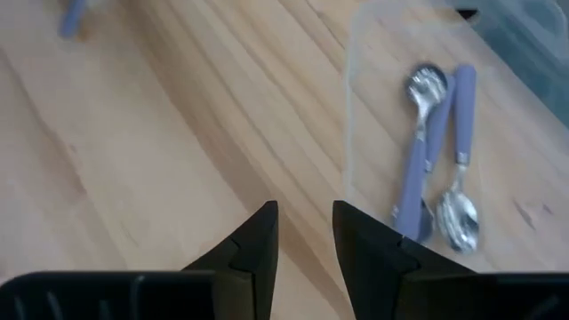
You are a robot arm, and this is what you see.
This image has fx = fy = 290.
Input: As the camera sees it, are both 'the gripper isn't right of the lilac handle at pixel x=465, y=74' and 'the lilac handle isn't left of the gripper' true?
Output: Yes.
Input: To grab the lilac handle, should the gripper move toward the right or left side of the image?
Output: Right.
